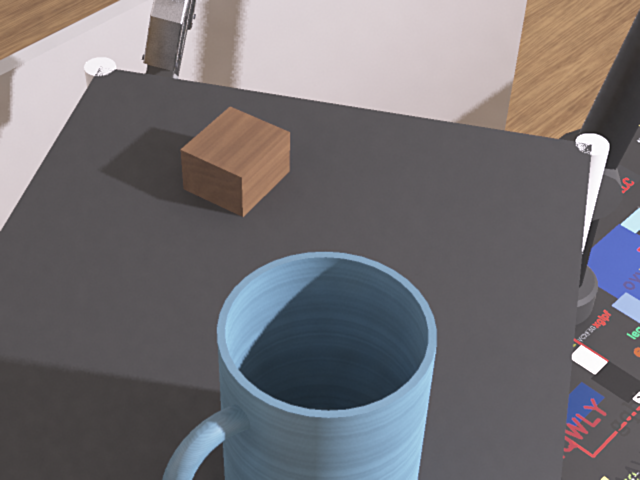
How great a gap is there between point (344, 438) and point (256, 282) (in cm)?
7.4

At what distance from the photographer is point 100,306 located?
0.576 m

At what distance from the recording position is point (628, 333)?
3.738ft

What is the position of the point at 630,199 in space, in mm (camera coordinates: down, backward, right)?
(-43, -1277, 333)

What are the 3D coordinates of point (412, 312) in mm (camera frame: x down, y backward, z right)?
(28, -457, 35)

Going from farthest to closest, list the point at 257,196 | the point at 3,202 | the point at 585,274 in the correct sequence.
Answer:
1. the point at 3,202
2. the point at 585,274
3. the point at 257,196

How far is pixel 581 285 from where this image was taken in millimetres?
1134

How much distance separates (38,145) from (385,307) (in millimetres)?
828

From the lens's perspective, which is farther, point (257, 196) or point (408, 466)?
point (257, 196)

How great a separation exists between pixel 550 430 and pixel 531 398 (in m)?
0.019

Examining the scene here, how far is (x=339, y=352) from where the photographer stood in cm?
50.4

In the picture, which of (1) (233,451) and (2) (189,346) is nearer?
(1) (233,451)

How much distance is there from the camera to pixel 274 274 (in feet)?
1.518

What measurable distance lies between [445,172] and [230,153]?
0.121 m

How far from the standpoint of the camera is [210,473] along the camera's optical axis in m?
0.509

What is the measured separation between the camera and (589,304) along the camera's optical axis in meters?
1.130

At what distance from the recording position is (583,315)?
3.726ft

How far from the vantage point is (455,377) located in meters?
0.550

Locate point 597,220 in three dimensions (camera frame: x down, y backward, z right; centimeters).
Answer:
(-1.8, -107.3, 25.0)

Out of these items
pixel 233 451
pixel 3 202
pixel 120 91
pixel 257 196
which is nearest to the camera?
pixel 233 451

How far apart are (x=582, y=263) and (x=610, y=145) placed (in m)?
0.145

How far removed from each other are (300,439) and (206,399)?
12.6 cm

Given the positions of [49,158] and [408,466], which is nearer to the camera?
[408,466]
